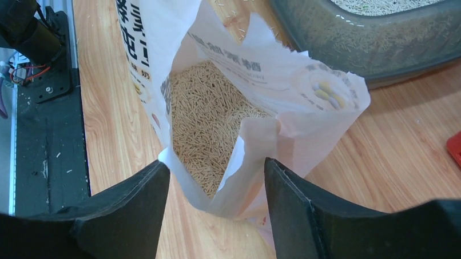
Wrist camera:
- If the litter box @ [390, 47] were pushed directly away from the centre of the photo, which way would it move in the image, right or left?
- Right
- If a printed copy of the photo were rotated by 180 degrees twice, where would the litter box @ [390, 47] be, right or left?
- Right
